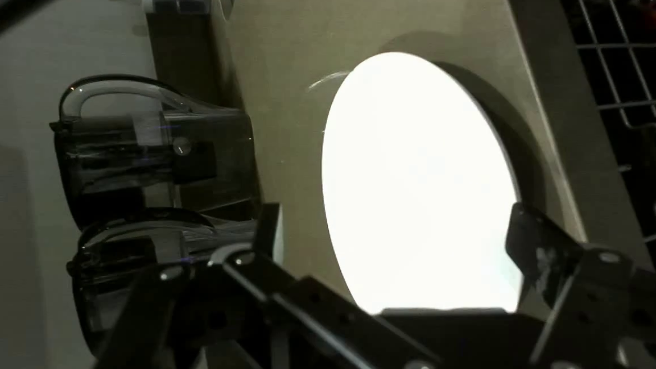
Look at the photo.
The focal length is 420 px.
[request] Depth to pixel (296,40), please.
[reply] 43.6 centimetres
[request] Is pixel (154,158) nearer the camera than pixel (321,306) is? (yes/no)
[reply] No
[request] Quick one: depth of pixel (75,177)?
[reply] 54.7 centimetres
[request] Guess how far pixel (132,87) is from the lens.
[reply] 54.8 centimetres
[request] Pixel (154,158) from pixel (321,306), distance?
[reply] 56.9 centimetres
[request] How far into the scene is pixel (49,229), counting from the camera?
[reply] 65.1 centimetres
